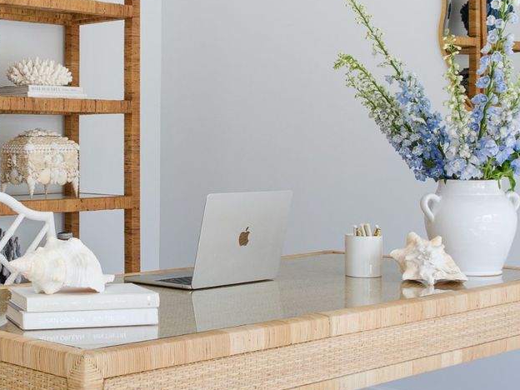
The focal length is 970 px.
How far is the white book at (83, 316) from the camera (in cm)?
147.5
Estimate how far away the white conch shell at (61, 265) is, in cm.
152.0
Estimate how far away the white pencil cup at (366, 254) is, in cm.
216.4
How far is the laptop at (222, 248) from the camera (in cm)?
201.4
